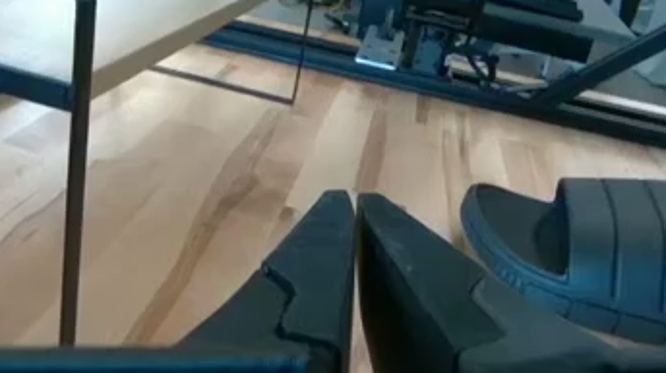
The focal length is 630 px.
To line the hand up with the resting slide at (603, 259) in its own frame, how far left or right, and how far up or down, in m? right: 0.177, down: 0.164
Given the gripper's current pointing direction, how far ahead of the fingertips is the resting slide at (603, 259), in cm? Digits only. 23.4
